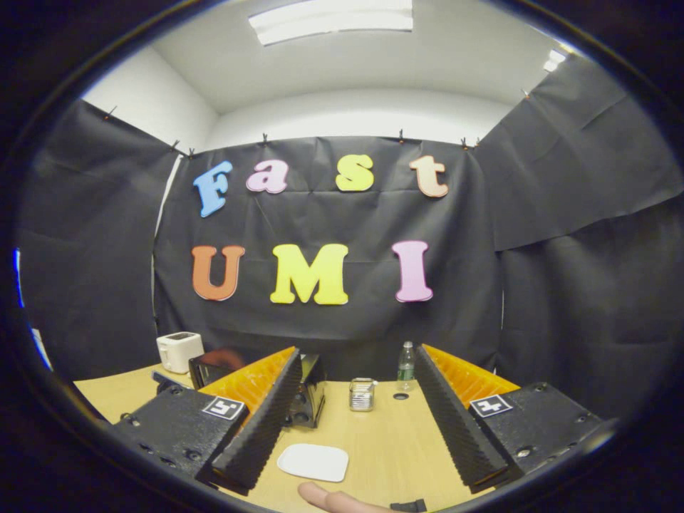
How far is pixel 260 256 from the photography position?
105.0 cm

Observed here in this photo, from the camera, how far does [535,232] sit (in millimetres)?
653

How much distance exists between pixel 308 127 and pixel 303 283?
1.570m

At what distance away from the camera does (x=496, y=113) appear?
5.570 ft

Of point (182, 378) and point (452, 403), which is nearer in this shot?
point (452, 403)

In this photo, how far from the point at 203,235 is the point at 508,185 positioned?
1.604 m

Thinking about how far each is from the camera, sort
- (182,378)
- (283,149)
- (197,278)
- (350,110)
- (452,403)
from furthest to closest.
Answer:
(350,110), (283,149), (197,278), (182,378), (452,403)

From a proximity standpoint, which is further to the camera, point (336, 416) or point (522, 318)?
point (522, 318)

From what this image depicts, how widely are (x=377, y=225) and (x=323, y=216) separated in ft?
0.886

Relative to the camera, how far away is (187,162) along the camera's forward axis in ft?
4.028

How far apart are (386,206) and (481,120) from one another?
6.268ft

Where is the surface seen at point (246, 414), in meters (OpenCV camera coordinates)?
(-0.042, 0.075, 0.068)

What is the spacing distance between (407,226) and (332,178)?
496mm

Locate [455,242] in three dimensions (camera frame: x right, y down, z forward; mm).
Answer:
(553, -80, 1020)

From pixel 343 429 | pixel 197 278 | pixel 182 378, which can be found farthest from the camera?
pixel 197 278

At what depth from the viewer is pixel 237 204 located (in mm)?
1137

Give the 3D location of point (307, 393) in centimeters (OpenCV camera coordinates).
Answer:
(-8.4, 35.2, 43.0)

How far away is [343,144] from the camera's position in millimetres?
1228

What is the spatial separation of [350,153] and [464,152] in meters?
0.734

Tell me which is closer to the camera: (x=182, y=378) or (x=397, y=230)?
(x=182, y=378)

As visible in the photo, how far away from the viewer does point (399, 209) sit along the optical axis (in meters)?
1.087

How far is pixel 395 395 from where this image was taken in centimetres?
61.9

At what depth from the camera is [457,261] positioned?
38.88 inches
